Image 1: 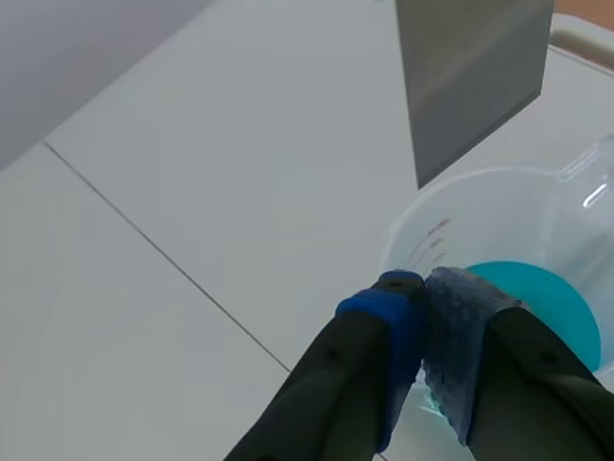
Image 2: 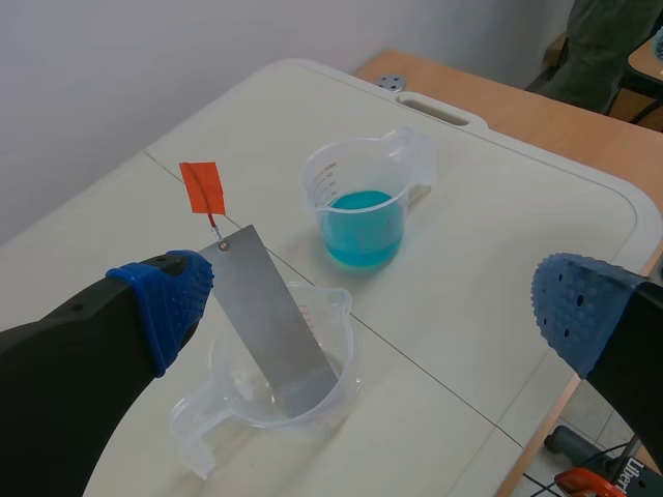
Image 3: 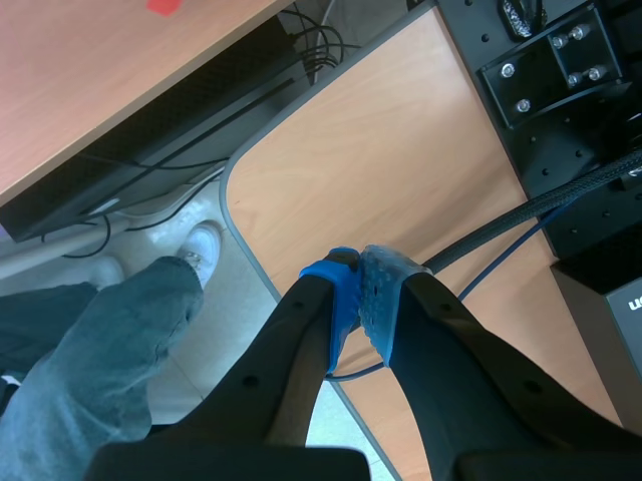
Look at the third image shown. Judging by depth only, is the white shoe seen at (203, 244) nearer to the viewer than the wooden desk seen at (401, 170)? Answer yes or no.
no
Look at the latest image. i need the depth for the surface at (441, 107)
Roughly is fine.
approx. 33 cm
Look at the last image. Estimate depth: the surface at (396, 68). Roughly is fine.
approx. 33 cm
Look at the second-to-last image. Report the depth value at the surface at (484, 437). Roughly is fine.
approx. 28 cm
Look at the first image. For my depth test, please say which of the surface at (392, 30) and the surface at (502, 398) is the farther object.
the surface at (392, 30)
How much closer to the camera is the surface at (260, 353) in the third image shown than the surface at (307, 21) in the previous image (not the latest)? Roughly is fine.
73 cm
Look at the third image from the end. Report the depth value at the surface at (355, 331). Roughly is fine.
approx. 10 cm
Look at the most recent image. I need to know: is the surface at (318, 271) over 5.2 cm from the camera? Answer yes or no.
yes
